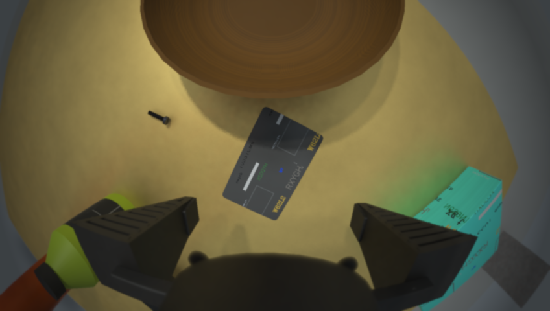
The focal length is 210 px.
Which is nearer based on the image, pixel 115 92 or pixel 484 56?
pixel 115 92

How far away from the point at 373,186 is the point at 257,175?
10.5cm

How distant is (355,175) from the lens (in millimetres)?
170

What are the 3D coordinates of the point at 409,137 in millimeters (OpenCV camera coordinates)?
(124, -16, 161)

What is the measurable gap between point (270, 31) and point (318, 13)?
0.136 feet

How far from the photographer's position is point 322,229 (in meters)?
0.182

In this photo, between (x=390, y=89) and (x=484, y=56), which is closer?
(x=390, y=89)

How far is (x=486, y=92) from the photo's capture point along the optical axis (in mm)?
146

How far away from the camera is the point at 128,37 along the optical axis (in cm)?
14.0

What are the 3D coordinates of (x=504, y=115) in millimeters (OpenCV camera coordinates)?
(2065, -364, 978)

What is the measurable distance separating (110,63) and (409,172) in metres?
0.316

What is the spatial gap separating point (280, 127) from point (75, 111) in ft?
0.787

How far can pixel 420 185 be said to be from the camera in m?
0.172

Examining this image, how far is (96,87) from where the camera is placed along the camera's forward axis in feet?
0.495

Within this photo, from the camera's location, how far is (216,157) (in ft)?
0.548

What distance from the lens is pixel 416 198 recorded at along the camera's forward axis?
17.5 centimetres

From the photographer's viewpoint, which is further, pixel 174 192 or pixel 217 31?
pixel 174 192

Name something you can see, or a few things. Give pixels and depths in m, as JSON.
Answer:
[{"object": "card", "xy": [272, 164], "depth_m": 0.167}, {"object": "bottle", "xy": [74, 251], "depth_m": 0.092}, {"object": "bolt", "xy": [159, 117], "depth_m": 0.154}, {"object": "box", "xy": [468, 215], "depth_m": 0.126}]
